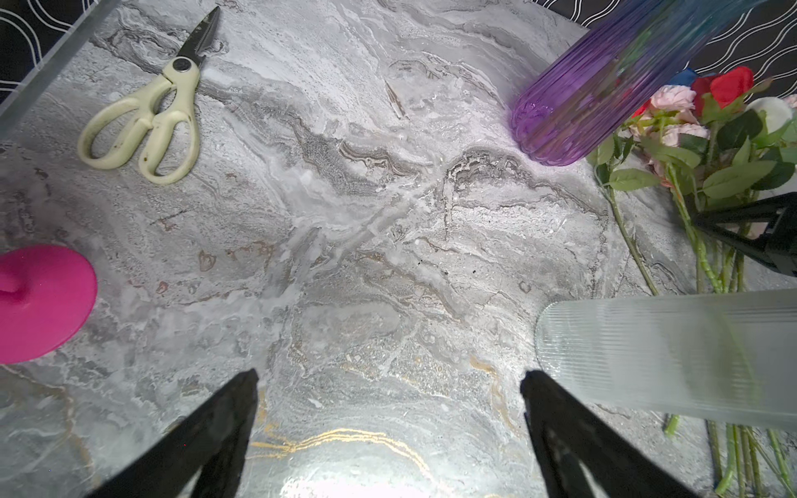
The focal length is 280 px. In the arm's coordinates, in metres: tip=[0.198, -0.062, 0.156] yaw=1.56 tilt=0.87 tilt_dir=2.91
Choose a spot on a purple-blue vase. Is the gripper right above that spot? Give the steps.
Purple-blue vase: at (607, 75)
Spot straight below the gripper: (344, 370)
Gap right in the image ~ 0.217 m
Gap up in the image ~ 0.231 m
Image right, in the arm's axes = (cos(yaw), sin(yaw)) = (cos(1.56), sin(1.56)) = (0.011, 1.000)
Image up, in the arm's axes = (-sin(yaw), cos(yaw)) = (-1.000, 0.011)
Move = gap right * image right + gap up * image up = 0.217 * (0.011, 1.000) + 0.231 * (-1.000, 0.011) = (-0.229, 0.220) m
Target = tip + move = (0.198, -0.062) + (-0.229, 0.220) = (-0.031, 0.158) m
Distance to move = sqrt((-0.229)**2 + 0.220**2) = 0.318 m
Lined up (within 0.02 m)? 0.318 >= 0.02, so no
